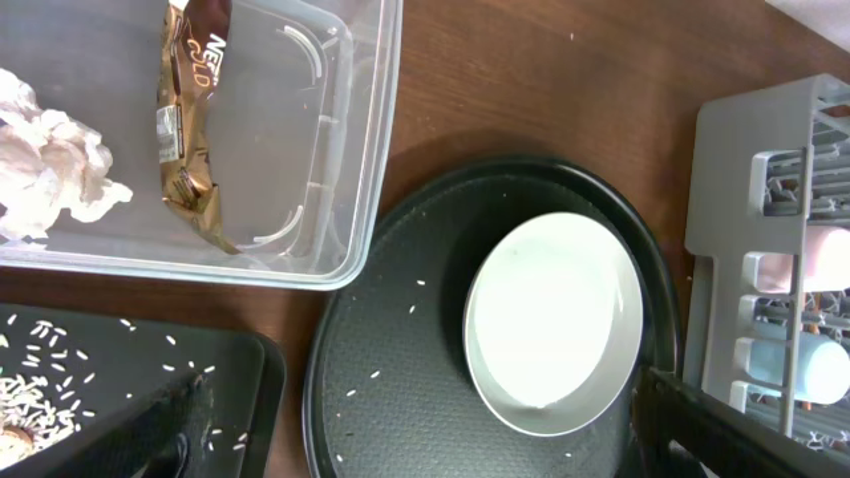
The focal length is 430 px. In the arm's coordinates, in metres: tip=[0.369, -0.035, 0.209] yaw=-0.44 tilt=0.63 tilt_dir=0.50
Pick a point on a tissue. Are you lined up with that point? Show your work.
Tissue: pixel (55, 154)
Spot straight below the gripper: (300, 299)
Gap right in the picture ~ -0.123 m
Gap up in the picture ~ 0.078 m
Picture right, in the arm's axes = (cos(yaw), sin(yaw)) = (cos(-0.44), sin(-0.44)) = (0.905, -0.426)
Picture up, in the arm's axes = (-sin(yaw), cos(yaw)) = (0.426, 0.905)
Move = gap right * picture right + gap up * picture up = -0.123 * (0.905, -0.426) + 0.078 * (0.426, 0.905) = (-0.078, 0.123) m
Target = tip + move = (0.369, -0.035) + (-0.078, 0.123) = (0.291, 0.088) m
Length of the move = sqrt((-0.078)**2 + 0.123**2) = 0.146 m
Lined up (within 0.02 m)? 0.146 >= 0.02, so no
